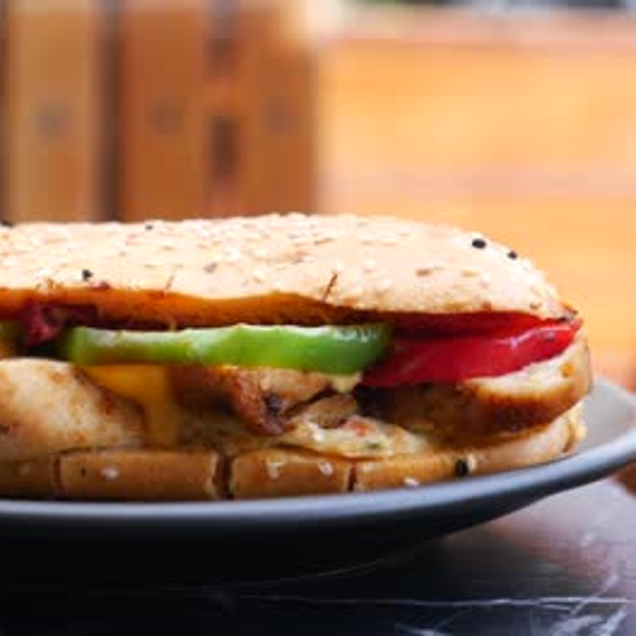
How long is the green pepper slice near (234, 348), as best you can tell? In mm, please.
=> Roughly 70 mm.
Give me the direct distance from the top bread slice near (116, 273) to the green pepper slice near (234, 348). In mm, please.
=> Roughly 38 mm.
